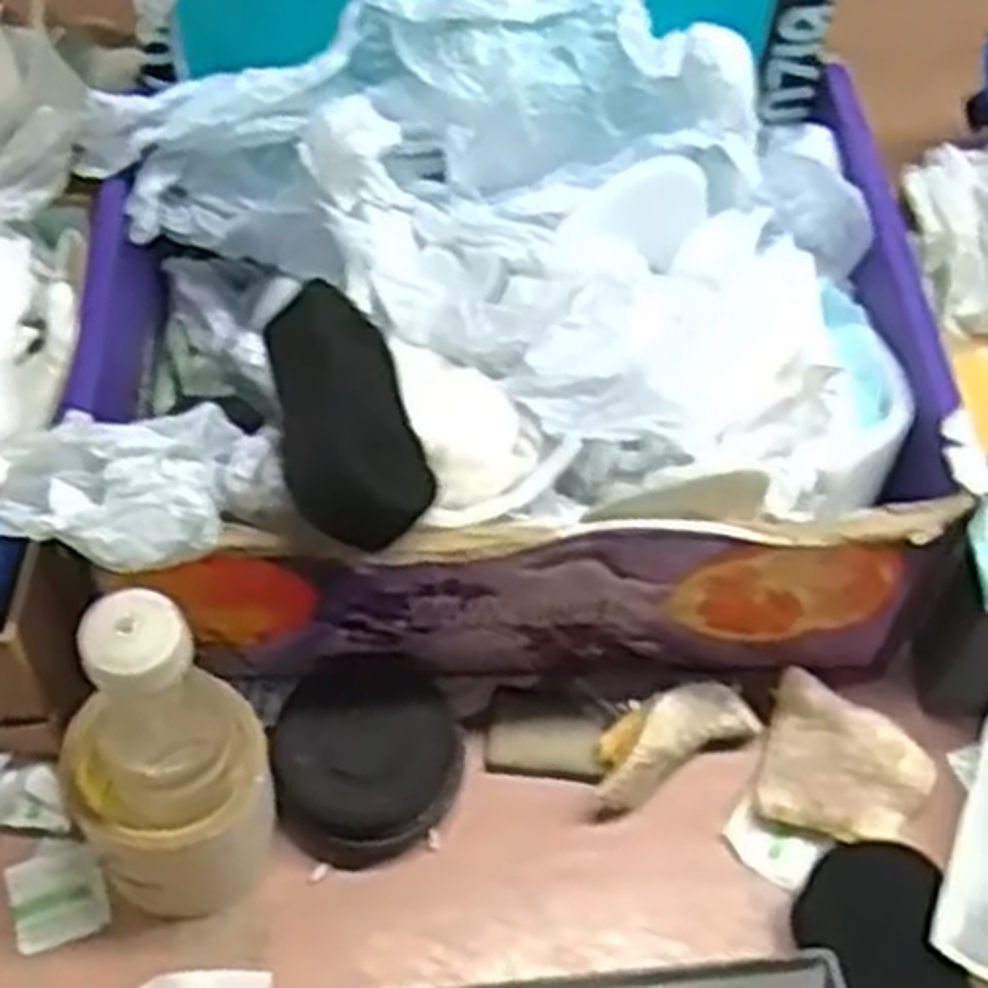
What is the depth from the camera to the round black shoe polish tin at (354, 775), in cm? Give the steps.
Opposite edges: (366, 656), (366, 868)
Real size parallel to the image plane ~ 10.1 cm
Size in the image = 868 - 656 = 212 px
Focal length ~ 1390 px
Depth = focal length * real size / size in the image = 1390 * 10.1 / 212 = 66.2 cm
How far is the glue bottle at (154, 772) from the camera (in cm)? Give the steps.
Opposite edges: (162, 594), (162, 917)
Real size parallel to the image plane ~ 13.8 cm
Size in the image = 917 - 594 = 323 px
Depth = focal length * real size / size in the image = 1390 * 13.8 / 323 = 59.4 cm
